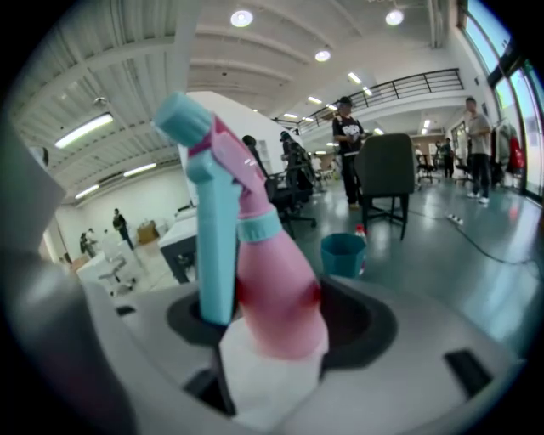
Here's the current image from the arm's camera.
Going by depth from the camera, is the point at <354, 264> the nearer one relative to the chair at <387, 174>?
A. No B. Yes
B
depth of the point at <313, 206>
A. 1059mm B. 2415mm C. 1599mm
B
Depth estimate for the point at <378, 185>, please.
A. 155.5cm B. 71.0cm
B
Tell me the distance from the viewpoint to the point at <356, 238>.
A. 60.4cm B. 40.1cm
A
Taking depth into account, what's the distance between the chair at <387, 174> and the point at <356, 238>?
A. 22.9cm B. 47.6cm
B
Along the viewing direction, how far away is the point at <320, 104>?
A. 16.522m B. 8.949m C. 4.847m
C
